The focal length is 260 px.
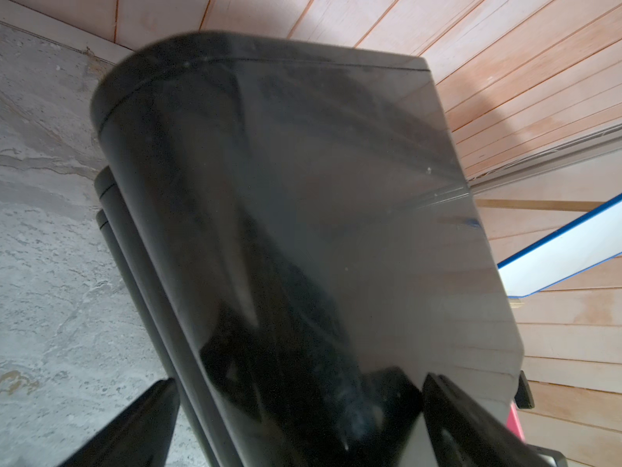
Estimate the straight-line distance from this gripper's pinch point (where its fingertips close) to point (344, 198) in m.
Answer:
0.068

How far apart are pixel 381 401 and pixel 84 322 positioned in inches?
8.05

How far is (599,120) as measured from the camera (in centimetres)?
49.8

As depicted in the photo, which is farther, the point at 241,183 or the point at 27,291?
the point at 27,291

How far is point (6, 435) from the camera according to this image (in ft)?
0.471

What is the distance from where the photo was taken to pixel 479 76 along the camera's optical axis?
0.362 m

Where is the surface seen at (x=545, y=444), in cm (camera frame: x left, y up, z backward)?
(-51.5, -43.4, -58.9)

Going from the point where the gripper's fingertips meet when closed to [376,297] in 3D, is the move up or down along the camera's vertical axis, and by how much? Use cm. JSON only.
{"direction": "up", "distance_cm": 3.0}

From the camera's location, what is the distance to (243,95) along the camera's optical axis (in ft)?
0.273

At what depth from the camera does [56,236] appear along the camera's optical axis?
0.176 m

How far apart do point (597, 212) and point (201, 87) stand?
35.1cm

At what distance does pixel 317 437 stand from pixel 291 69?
11.6cm

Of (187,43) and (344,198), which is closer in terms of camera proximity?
(187,43)

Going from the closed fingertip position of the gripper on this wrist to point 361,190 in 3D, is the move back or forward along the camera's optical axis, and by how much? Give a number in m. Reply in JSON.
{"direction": "forward", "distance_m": 0.020}

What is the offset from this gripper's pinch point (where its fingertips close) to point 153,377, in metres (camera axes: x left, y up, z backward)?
(0.118, -0.052, -0.100)

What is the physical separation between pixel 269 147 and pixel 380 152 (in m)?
0.067

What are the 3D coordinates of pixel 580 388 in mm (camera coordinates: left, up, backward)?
(-557, -299, -559)

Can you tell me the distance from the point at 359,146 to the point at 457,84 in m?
0.341

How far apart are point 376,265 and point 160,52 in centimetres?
9.8

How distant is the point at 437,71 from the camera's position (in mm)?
343

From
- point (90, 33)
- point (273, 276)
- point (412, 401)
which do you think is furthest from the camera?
point (90, 33)

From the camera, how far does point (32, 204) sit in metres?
0.171

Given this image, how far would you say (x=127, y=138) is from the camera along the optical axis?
0.245ft

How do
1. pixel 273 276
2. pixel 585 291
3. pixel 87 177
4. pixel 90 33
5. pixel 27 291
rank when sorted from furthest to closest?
pixel 585 291 → pixel 90 33 → pixel 87 177 → pixel 27 291 → pixel 273 276

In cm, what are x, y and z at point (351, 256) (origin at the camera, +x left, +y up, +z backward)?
(-1.5, -0.8, -9.8)

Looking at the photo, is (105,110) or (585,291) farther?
(585,291)

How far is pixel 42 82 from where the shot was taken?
0.188 meters
